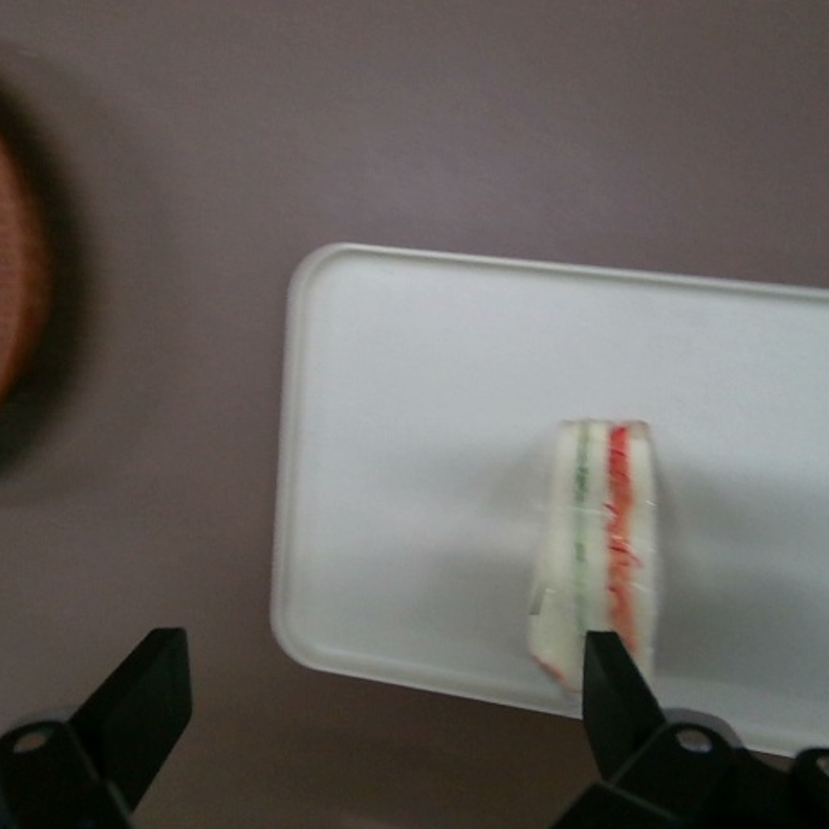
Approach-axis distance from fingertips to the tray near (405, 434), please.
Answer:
0.243 metres
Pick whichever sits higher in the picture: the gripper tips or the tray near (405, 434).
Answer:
the tray near (405, 434)
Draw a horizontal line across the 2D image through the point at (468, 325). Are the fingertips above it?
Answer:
no
